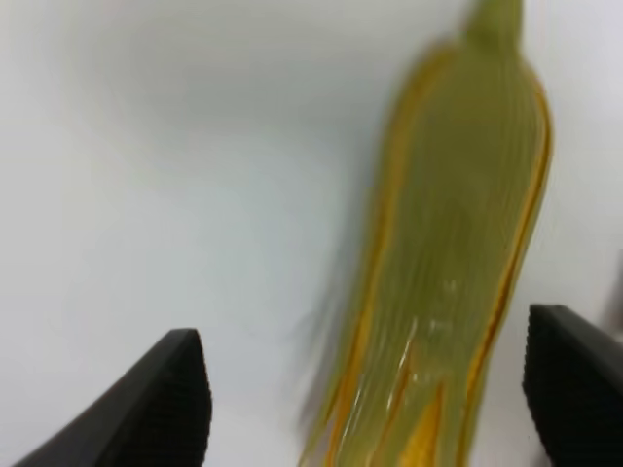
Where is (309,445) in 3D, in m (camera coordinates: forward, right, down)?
(0.220, 0.000, 0.078)

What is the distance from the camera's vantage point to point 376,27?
0.189 meters

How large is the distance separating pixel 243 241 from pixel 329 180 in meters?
0.040

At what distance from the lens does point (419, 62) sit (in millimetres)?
189

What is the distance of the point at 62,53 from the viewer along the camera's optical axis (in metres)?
0.210

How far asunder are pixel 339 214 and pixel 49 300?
0.121 m

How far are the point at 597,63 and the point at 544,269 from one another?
67 mm

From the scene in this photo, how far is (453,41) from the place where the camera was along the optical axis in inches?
7.28

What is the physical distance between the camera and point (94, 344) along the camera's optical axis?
0.763 feet

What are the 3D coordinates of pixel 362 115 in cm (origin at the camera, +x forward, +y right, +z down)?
(19.6, 1.8, -4.1)

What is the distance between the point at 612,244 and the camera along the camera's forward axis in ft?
0.626

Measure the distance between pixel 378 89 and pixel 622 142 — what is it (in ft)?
0.256

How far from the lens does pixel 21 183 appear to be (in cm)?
22.5

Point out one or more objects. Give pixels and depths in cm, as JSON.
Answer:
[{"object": "cob", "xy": [448, 264], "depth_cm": 19.4}]

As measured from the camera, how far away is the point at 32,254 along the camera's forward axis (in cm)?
23.1
